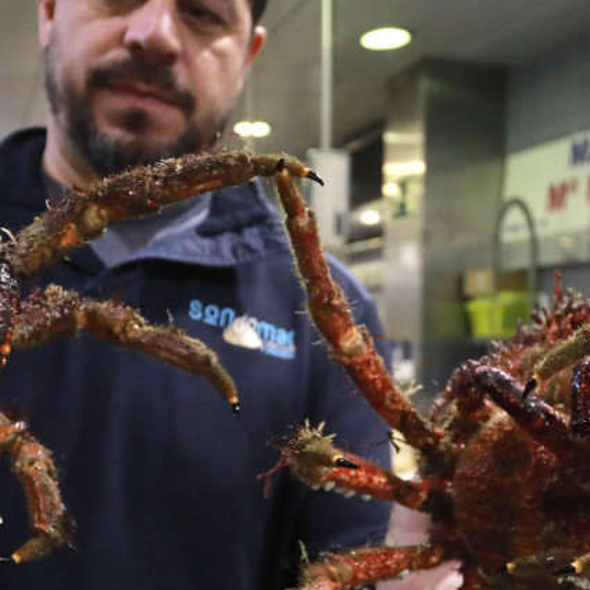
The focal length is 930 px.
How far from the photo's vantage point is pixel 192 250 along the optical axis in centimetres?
131

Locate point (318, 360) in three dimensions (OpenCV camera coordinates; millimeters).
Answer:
(37, 99, 1388)

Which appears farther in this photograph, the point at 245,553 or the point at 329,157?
the point at 329,157

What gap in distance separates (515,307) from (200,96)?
2.05 meters

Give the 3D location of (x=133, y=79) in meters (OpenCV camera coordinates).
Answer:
(-0.20, -0.27, 1.26)

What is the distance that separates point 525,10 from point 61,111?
339 centimetres

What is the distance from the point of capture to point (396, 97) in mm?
4699

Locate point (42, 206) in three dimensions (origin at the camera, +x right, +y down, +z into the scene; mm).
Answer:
(-339, -117, 1315)

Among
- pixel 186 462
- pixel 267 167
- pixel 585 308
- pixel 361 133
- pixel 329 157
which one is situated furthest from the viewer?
pixel 361 133

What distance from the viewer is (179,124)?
1.30 metres

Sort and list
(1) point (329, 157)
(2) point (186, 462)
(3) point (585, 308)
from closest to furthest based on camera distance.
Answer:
(3) point (585, 308)
(2) point (186, 462)
(1) point (329, 157)

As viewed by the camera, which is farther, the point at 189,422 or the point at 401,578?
the point at 189,422

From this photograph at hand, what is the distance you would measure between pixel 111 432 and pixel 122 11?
21.9 inches

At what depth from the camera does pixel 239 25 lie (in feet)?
4.42

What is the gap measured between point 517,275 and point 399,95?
3.54 feet

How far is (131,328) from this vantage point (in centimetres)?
81

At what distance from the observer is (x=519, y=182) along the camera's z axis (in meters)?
5.11

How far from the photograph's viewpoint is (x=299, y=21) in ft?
10.7

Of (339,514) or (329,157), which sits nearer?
(339,514)

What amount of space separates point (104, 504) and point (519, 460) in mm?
594

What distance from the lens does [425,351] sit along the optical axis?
194 inches

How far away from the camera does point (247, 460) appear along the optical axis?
1.28 m

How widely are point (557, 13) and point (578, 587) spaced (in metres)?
3.95
